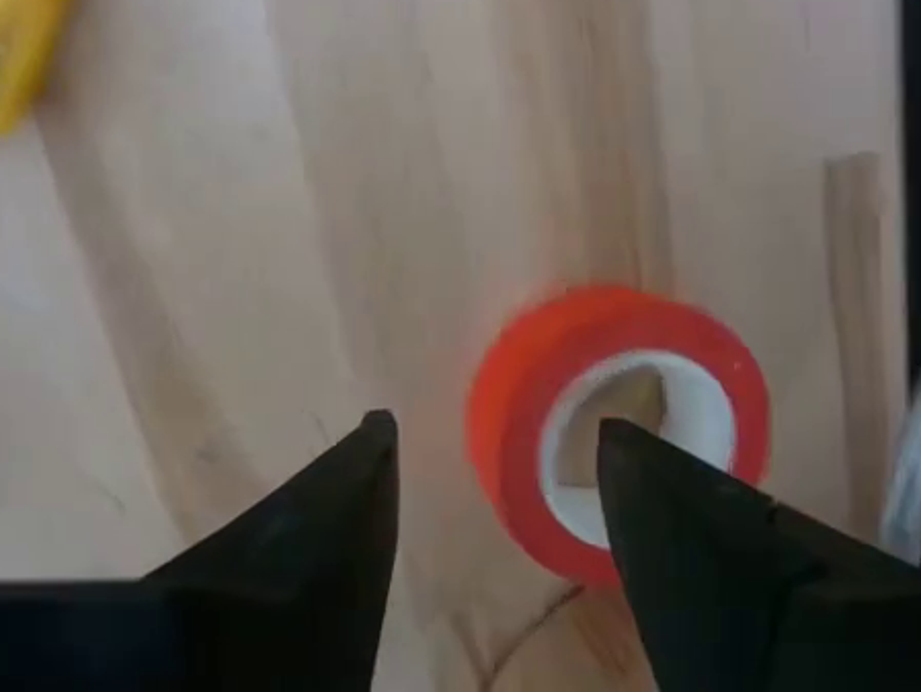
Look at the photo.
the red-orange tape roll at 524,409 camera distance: 12.1 centimeters
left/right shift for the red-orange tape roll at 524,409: right 0.5 centimeters
